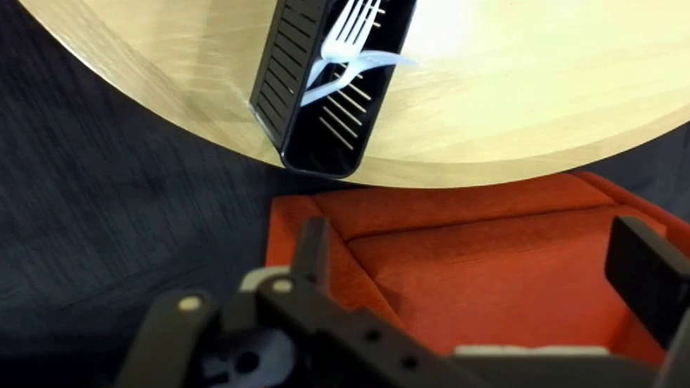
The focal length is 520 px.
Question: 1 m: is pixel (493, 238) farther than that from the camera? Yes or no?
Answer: no

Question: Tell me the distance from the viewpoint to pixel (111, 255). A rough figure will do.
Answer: 1.03 m

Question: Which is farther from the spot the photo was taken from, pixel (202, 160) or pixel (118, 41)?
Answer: pixel (202, 160)

